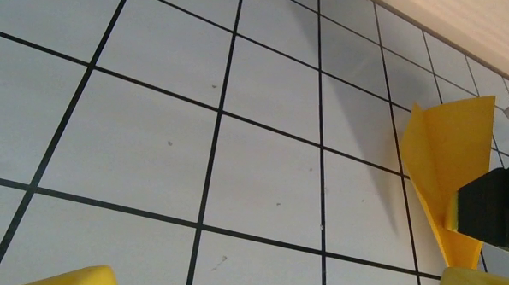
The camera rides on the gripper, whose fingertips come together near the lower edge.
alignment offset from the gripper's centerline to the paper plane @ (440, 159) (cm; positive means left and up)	[-16.6, -7.6]
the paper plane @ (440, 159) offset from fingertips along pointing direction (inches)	9.2
